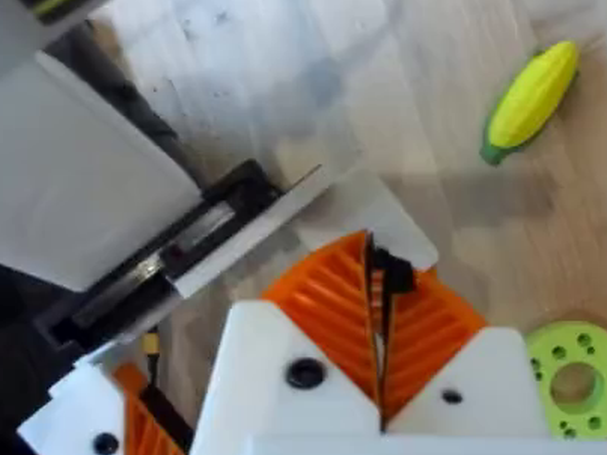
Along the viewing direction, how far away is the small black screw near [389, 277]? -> around 17.9 cm
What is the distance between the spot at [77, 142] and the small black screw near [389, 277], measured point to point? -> around 10.1 cm
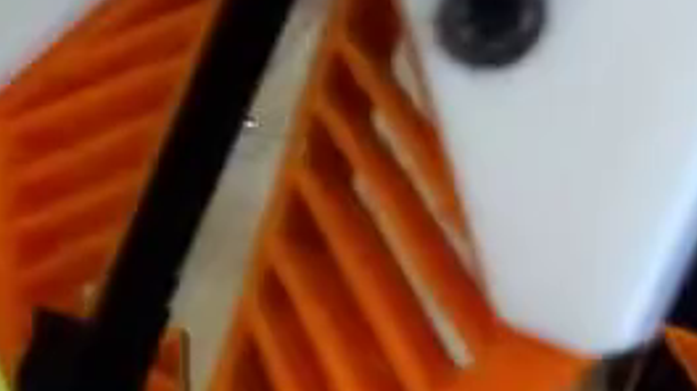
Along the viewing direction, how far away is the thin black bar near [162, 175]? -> around 14.4 cm
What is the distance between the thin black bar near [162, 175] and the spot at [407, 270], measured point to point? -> around 4.3 cm
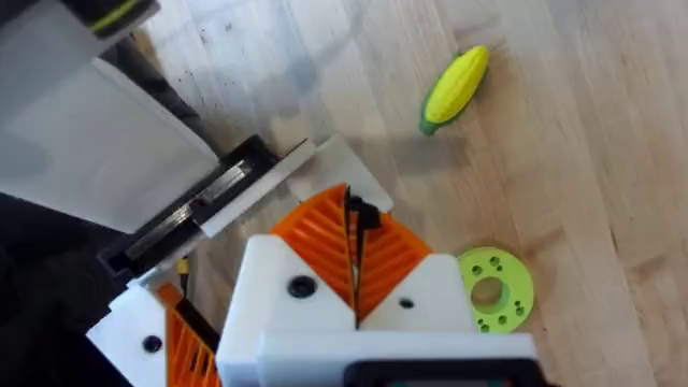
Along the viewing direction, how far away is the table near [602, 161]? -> around 38.7 cm
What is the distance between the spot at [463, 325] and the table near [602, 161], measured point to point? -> around 33.9 cm
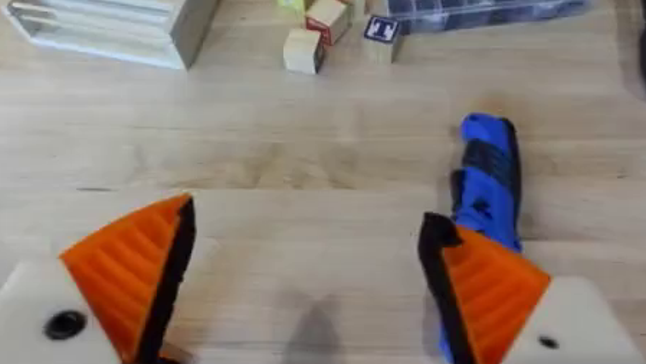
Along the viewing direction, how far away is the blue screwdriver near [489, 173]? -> around 41.7 cm
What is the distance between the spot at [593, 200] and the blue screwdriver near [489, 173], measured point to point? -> around 9.8 cm
